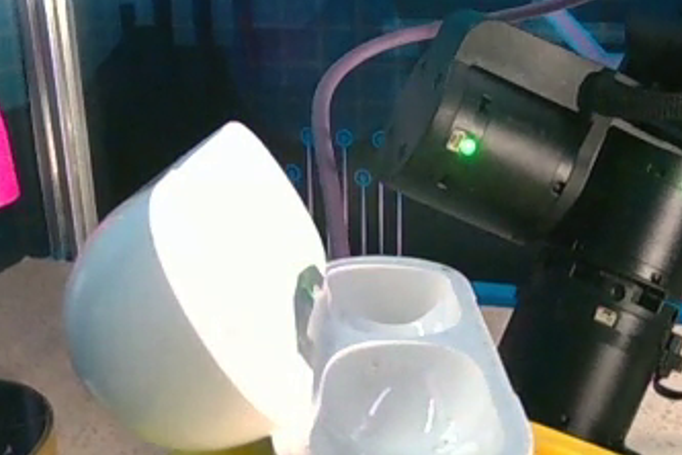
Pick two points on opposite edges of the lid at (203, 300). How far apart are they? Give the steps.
Real size ≈ 2.2 cm
Edge pixels: (127, 203), (296, 419)
Size in the image = √((296 − 127)² + (419 − 203)²) = 274 px
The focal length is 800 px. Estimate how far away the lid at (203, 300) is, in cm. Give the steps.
Distance = focal length × real size / size in the image = 800 × 2.2 / 274 = 6.4 cm
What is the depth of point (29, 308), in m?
0.71
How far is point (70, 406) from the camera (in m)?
0.56
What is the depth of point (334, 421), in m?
0.06
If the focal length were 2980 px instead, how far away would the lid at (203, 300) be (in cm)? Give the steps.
Distance = focal length × real size / size in the image = 2980 × 2.2 / 274 = 23.9 cm
